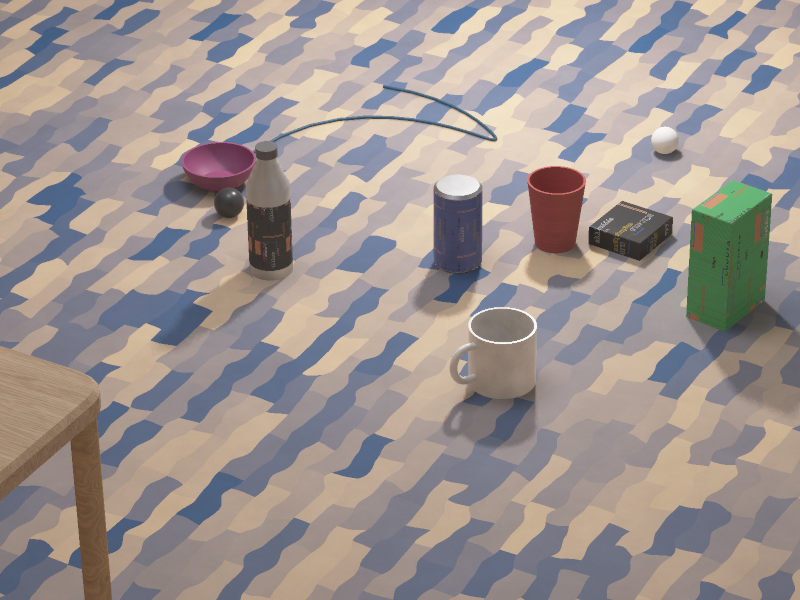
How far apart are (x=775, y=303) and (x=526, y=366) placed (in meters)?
0.403

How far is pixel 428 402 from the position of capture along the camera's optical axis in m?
3.424

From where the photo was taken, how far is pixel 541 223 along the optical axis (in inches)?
146.07

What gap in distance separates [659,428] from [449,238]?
1.494 ft

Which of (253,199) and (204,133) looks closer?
(253,199)

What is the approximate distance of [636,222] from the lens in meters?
3.747

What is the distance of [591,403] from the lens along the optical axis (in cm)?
341.9

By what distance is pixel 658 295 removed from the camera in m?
3.637

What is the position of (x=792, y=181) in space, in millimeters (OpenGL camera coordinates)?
(564, 170, -3898)

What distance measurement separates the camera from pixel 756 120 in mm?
4057

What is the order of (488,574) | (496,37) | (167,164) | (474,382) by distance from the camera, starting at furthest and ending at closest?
1. (496,37)
2. (167,164)
3. (474,382)
4. (488,574)

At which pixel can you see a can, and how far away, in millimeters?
(458, 223), 3644 millimeters

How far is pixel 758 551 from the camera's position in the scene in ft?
10.347

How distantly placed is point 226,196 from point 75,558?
794mm

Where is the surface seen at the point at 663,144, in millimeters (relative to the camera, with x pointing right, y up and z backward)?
(383, 226, -3947)

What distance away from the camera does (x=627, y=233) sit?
3722 mm

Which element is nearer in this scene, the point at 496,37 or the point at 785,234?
the point at 785,234

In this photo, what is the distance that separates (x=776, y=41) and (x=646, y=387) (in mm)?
1021

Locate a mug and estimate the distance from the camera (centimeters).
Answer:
[499,353], 339.3 centimeters
